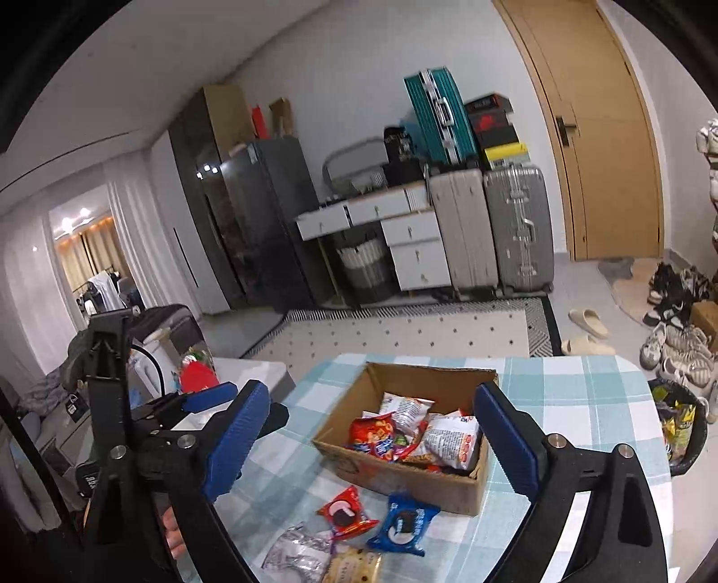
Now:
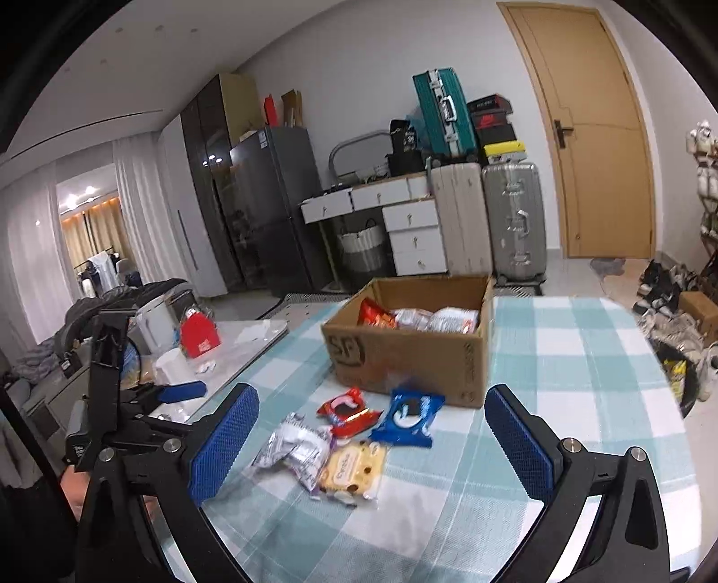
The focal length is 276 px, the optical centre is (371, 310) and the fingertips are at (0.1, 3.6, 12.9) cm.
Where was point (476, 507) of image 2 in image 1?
out of view
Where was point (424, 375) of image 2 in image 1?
[419, 492]
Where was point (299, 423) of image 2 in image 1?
[299, 533]
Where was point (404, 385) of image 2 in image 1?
[400, 494]
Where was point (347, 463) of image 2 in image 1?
[346, 571]
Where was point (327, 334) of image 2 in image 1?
[320, 448]
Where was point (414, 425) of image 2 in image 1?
[408, 542]
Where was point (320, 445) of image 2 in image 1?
[321, 557]
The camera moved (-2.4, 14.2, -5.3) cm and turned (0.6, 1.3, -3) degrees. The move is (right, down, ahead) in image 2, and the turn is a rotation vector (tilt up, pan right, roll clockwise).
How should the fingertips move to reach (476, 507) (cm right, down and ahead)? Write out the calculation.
Match in image 1: out of view, so can't triangulate
Depth by eye: about 18.8 cm
Right of the camera: about 9.4 cm
Down from the camera: about 17.8 cm
Offset = (right, down, depth) - fingertips = (9.4, 17.8, 18.8) - (0.1, 3.6, 12.9) = (9.3, 14.2, 5.9) cm
Between the fingers? no
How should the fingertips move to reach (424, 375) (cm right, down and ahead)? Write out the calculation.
Match in image 1: (419, 492)
Lens distortion: too large to triangulate
Depth by eye: about 31.8 cm
Right of the camera: about 6.3 cm
Down from the camera: about 7.7 cm
Offset = (right, down, depth) - fingertips = (6.3, 7.7, 31.8) - (0.1, 3.6, 12.9) = (6.2, 4.1, 18.9) cm
Between the fingers? no
